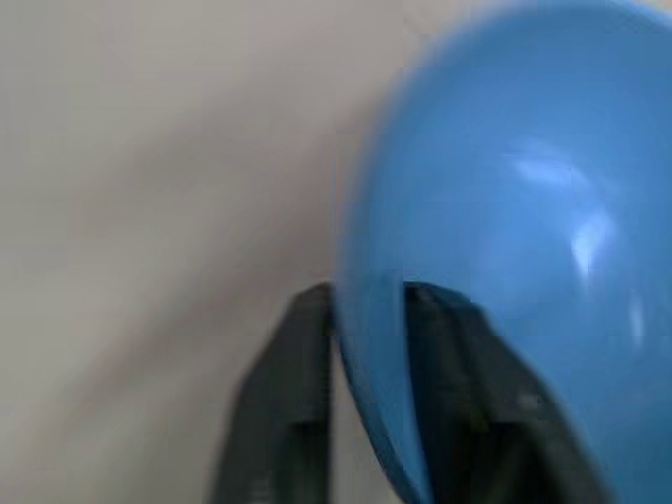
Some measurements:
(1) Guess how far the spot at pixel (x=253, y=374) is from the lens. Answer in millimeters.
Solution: around 68 millimeters
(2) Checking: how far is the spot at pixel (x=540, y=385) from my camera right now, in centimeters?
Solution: around 6.4 centimeters
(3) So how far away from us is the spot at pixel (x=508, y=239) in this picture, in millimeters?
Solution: around 123 millimeters
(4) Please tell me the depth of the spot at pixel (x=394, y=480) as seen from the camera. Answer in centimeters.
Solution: around 7.7 centimeters
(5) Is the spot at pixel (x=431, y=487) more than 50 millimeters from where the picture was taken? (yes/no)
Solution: yes
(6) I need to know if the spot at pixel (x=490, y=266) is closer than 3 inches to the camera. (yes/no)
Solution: no
